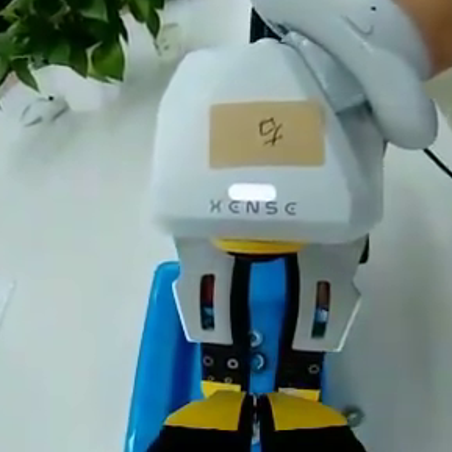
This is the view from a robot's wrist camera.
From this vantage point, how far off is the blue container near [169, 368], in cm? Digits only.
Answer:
23.5
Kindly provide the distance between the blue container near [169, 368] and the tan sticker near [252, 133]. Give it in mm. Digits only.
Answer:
214
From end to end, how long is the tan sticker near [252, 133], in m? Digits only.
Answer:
0.025
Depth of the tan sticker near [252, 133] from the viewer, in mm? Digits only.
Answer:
69
